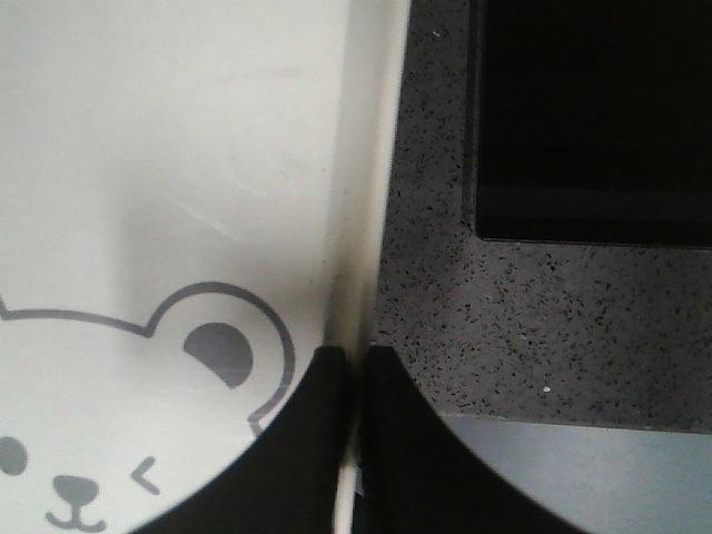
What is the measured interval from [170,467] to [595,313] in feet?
0.605

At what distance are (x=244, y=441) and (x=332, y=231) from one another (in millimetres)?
65

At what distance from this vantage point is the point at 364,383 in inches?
4.09

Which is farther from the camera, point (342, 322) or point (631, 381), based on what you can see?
point (631, 381)

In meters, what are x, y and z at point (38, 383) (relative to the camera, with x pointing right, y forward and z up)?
(-0.090, 0.158, -0.039)

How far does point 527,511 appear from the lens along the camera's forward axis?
0.064 meters

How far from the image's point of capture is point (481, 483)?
0.070 meters

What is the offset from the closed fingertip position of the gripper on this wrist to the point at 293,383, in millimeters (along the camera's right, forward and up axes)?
(-17, 33, -8)

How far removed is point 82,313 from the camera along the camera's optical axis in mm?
151

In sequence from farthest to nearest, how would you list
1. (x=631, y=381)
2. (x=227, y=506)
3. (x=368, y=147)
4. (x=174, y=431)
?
1. (x=631, y=381)
2. (x=174, y=431)
3. (x=368, y=147)
4. (x=227, y=506)

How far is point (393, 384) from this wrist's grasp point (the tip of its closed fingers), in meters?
0.024

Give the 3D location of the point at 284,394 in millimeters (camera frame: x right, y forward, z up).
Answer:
(-20, 154, -41)

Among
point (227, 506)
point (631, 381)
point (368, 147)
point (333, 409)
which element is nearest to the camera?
point (227, 506)

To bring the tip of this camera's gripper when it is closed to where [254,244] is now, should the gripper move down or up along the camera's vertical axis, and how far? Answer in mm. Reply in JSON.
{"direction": "up", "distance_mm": 31}

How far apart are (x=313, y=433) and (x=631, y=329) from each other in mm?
207

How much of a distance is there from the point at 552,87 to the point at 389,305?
0.124 metres

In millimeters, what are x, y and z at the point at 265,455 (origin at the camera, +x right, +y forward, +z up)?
(-12, 76, -29)

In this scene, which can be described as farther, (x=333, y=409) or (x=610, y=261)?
(x=610, y=261)

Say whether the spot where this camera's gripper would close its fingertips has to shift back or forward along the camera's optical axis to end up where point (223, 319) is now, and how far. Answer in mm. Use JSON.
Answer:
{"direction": "forward", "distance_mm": 23}

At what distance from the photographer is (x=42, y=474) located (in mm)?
158

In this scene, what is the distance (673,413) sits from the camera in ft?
0.806

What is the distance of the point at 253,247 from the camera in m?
0.140

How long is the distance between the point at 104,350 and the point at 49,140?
0.190 ft

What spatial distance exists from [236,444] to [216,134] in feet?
0.275

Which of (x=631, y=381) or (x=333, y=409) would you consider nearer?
(x=333, y=409)

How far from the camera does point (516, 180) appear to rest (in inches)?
9.81

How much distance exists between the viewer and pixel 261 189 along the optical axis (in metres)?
0.136
